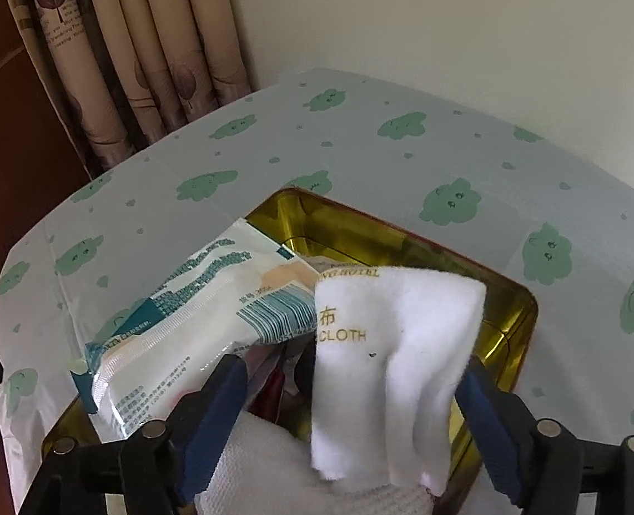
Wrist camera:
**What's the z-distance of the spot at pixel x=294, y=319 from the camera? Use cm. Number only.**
13.4

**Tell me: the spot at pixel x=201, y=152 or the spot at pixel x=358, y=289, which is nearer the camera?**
spot at pixel x=358, y=289

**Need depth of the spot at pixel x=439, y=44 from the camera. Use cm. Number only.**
35.5

